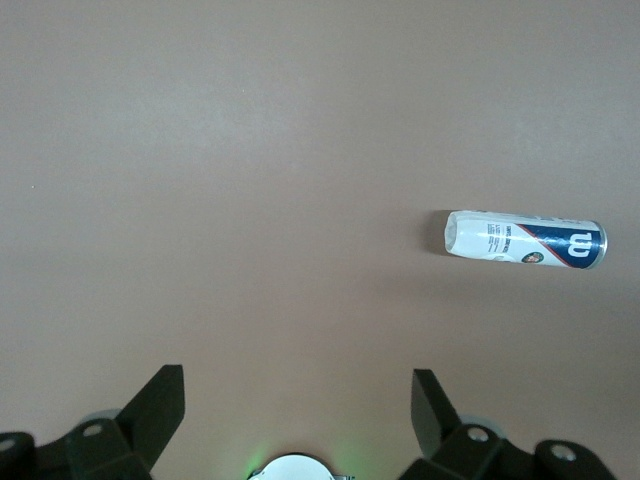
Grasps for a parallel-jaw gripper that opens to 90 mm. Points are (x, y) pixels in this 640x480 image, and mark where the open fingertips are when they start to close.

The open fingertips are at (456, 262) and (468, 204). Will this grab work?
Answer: No

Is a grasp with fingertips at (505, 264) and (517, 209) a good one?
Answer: Yes

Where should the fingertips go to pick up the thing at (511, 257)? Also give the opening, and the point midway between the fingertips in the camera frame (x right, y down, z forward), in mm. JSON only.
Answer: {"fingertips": [[515, 266], [526, 208]], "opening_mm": 89, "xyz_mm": [299, -10, 582]}

